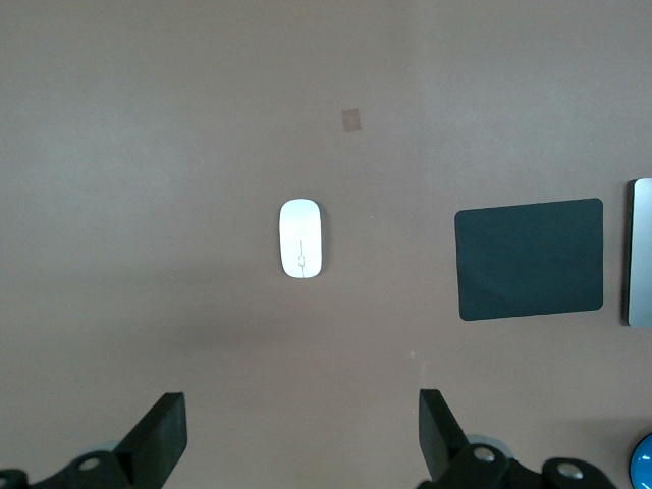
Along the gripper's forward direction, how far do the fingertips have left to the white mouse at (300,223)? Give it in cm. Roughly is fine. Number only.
40

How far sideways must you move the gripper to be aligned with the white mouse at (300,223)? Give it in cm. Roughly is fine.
left: 3

